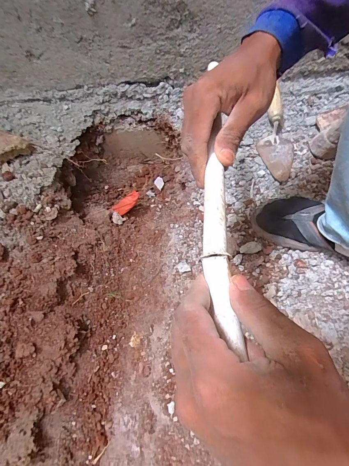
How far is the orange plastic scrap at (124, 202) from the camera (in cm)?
70.9
